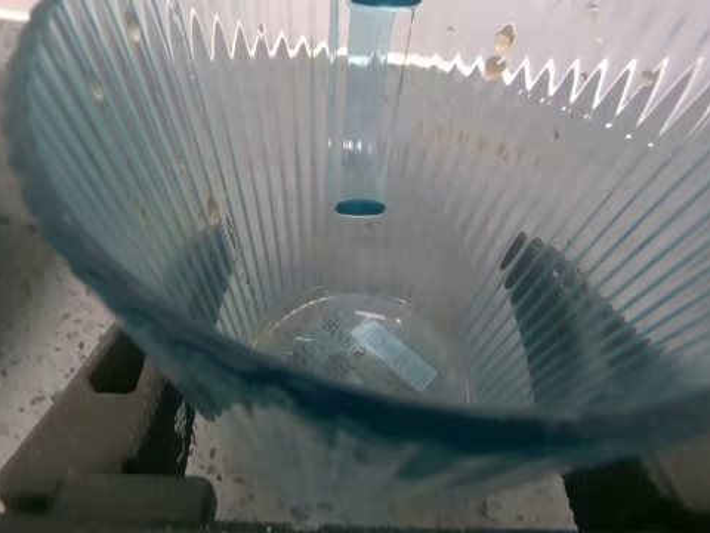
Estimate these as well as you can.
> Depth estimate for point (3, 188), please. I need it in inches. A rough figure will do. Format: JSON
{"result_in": 7}
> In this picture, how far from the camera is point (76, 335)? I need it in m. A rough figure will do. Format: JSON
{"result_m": 0.15}
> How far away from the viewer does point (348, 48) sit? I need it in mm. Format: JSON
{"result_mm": 120}
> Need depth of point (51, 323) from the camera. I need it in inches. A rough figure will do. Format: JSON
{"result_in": 6}
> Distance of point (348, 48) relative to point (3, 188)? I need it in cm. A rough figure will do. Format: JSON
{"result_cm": 15}
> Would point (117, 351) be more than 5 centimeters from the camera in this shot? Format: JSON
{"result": true}
